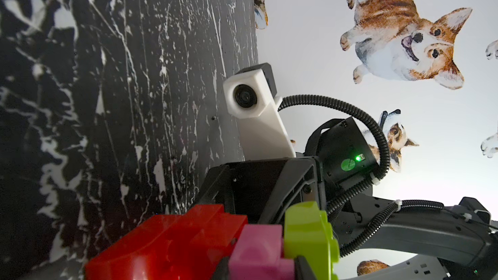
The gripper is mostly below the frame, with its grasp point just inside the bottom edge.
> How far sideways must you move the gripper to be aligned with the lime green lego brick located at (309, 241)?
right by 0.8 inches
> Camera-to-lime green lego brick located at (309, 241) range?
3.8 inches
